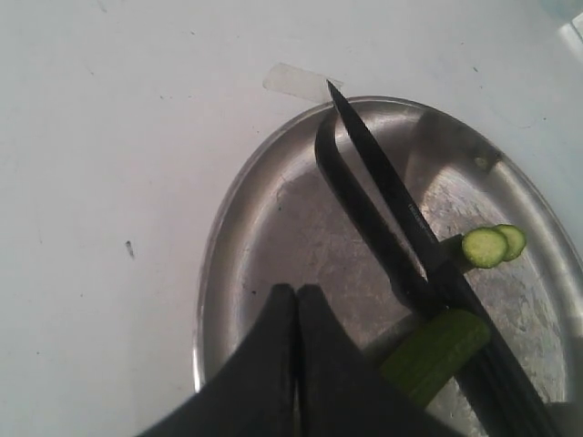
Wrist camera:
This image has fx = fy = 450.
What distance is there between the surface at (x=186, y=286) and the surface at (x=50, y=141)?
1) 42 mm
2) 317 mm
3) 82 mm
4) 162 mm

3) 82 mm

Distance of the surface at (x=27, y=218) from the lens?
1) 173 mm
2) 288 mm

1) 173 mm

What depth does the camera see the surface at (x=467, y=397) at?
1) 230 mm
2) 134 mm
3) 78 mm

1) 230 mm

Looking at this photo, what's the depth of the surface at (x=59, y=172)?
1) 184 mm
2) 311 mm

1) 184 mm

